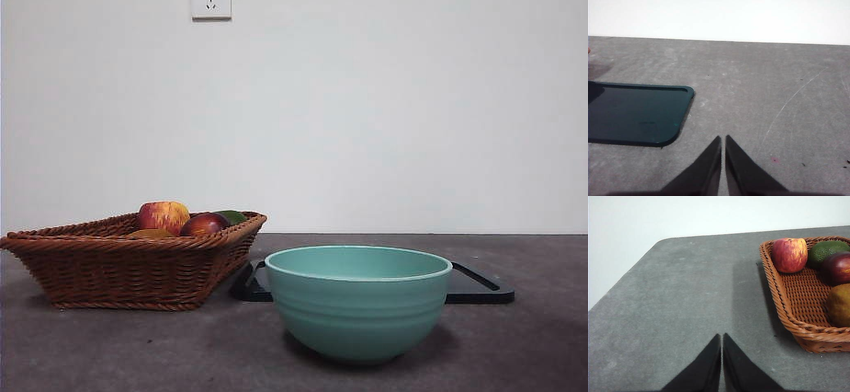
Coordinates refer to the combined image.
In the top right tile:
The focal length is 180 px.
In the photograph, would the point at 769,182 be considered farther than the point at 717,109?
No

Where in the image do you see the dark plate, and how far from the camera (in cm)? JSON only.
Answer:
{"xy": [633, 112], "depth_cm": 32.5}

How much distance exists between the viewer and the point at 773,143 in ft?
0.888

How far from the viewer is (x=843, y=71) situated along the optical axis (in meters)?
0.480

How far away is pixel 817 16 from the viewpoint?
623mm

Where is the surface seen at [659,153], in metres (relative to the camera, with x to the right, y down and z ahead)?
(-0.086, 0.078, 0.255)

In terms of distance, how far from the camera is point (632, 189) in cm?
21.1

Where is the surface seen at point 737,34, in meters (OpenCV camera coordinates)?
(0.055, -0.233, 0.678)

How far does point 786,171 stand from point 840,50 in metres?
0.550

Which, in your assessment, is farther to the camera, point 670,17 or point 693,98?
point 670,17

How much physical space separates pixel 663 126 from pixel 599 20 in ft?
2.100

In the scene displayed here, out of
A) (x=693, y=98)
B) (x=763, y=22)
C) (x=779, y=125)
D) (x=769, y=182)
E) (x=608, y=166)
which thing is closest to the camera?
(x=769, y=182)

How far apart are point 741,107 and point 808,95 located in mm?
149

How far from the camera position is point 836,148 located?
26.4 centimetres

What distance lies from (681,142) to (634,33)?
23.88 inches

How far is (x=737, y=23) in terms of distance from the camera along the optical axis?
0.659m

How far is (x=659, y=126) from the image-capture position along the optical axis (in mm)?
294

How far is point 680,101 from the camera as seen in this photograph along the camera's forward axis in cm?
35.2
